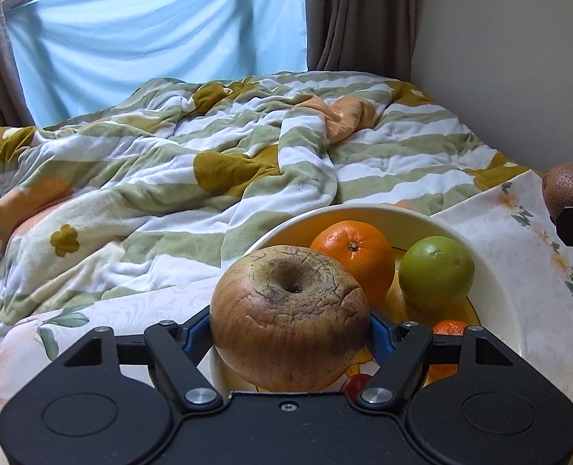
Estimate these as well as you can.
less depth (the green fruit at (435, 273) vs the rumpled striped blanket at (168, 162)): The green fruit
the cream bowl at (486, 289) depth (from camera): 17.2 centimetres
the wrinkled brown apple at (289, 316) depth estimate: 9.9 centimetres
depth diff the point at (232, 244) - the point at (260, 432): 37.1 centimetres
the point at (156, 54) range from camera: 99.9 centimetres
the point at (265, 25) camera distance: 105.9 centimetres
closer to viewer the point at (518, 132) vs the floral cloth at (529, 219): The floral cloth at (529, 219)
farther object (the point at (273, 35) | the point at (370, 9)): The point at (273, 35)
